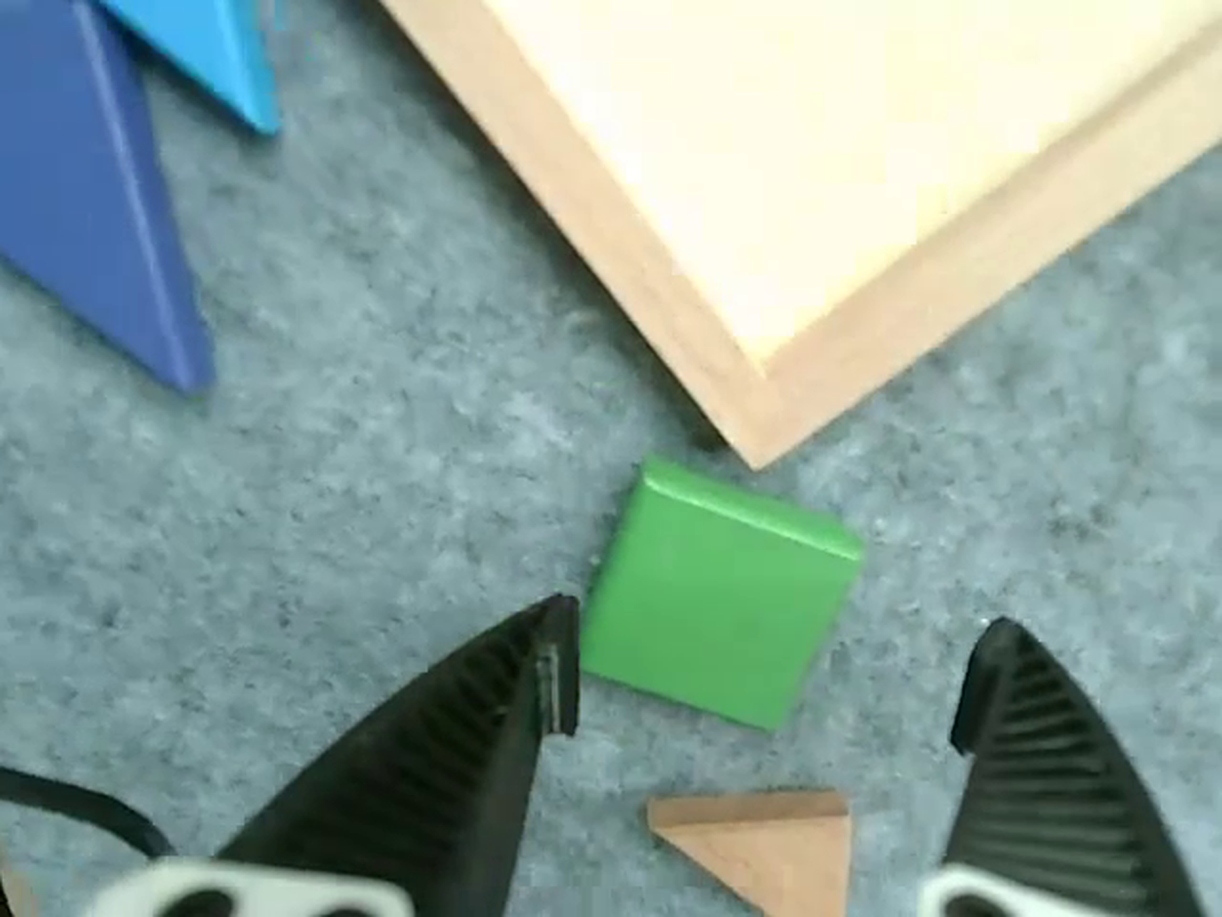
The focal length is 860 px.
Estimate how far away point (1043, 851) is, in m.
0.079
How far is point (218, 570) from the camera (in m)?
0.141
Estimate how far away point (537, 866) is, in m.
0.163
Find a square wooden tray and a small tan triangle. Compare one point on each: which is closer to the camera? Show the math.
Square wooden tray: at (799, 186), depth ~ 11.4 cm
Small tan triangle: at (778, 849), depth ~ 14.8 cm
Comparison: 11.4 < 14.8
Answer: square wooden tray
